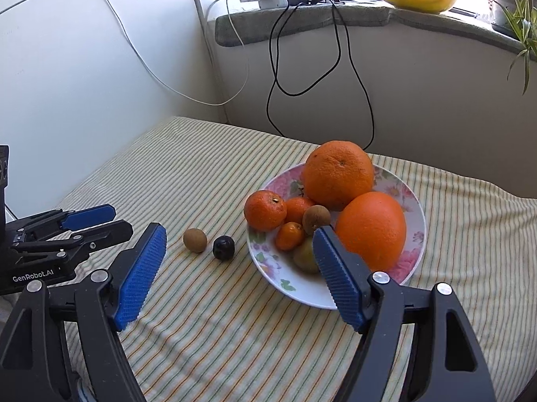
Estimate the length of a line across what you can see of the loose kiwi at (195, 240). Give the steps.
Actual size: about 2.8 cm
Opposite edges: (182, 236), (207, 244)
Apparent size = sqrt((207 - 182)^2 + (244 - 236)^2) = 26 px
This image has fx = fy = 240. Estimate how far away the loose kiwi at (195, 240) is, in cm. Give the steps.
Depth = focal length * actual size / apparent size = 240 * 2.8 / 26 = 25.8 cm
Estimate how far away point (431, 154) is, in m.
0.396
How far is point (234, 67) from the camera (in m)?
0.587
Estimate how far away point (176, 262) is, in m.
0.241
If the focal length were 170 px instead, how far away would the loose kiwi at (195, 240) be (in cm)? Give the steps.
Depth = focal length * actual size / apparent size = 170 * 2.8 / 26 = 18.3 cm
